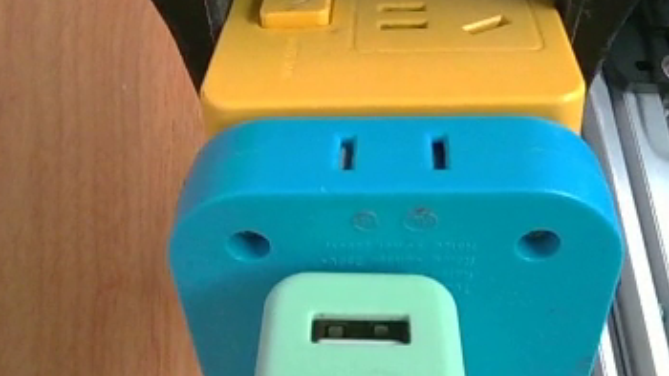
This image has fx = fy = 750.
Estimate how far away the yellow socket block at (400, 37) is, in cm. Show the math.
True span ≈ 5.6 cm
Edge pixels: (220, 38), (566, 37)
Apparent span = √((566 - 220)² + (38 - 37)²) = 346 px
Depth = focal length × true span / apparent span = 750 × 5.6 / 346 = 12.1 cm
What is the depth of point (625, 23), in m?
0.393
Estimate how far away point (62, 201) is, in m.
0.299
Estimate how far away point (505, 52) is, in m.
0.117
